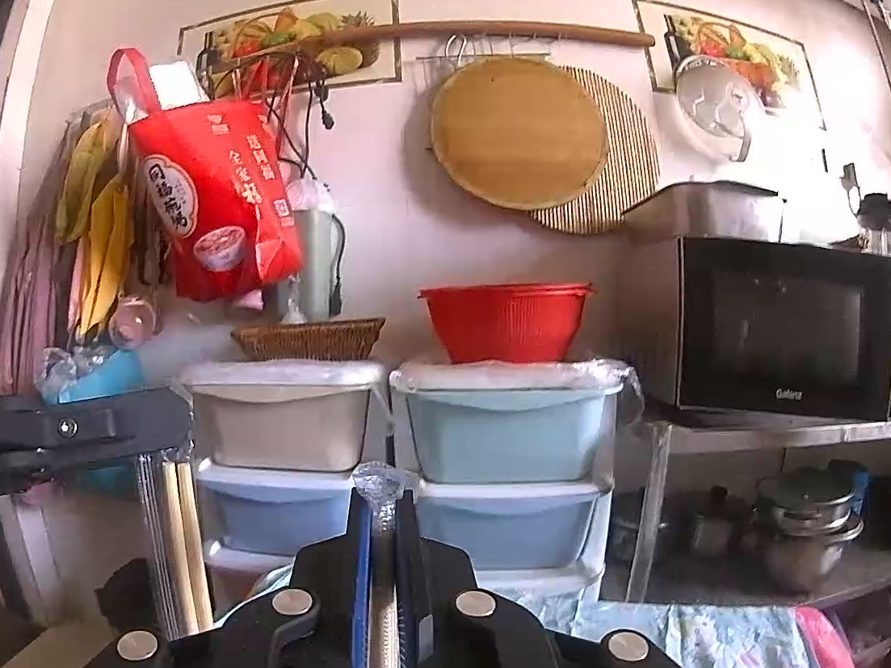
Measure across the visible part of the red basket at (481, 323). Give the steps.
Actual size ≈ 23.8 cm
Edges: (432, 324), (580, 322)
Apparent size = √((580 - 432)² + (324 - 322)²) = 148 px
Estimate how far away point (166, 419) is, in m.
0.137
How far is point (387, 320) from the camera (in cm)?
104.8
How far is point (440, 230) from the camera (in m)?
1.001
